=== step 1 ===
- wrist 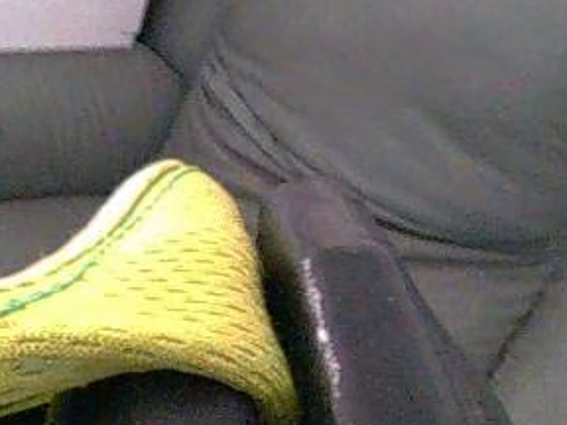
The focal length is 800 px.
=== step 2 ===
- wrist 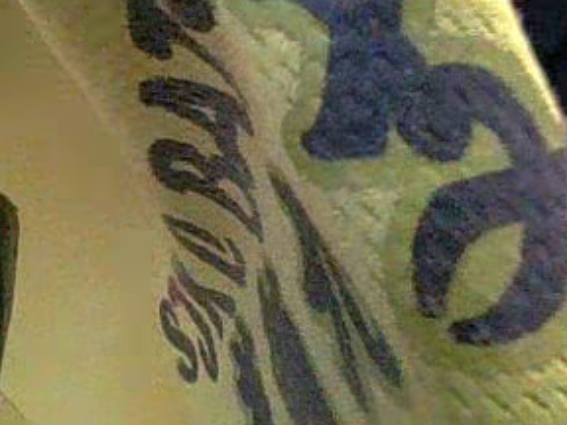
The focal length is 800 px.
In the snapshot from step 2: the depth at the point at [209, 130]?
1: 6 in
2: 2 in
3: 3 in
3
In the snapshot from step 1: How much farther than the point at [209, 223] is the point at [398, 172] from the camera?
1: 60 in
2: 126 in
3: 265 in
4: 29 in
4
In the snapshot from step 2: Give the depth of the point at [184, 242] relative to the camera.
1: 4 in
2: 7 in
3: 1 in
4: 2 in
1
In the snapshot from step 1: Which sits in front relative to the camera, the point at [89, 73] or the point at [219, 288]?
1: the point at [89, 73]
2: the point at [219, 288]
2
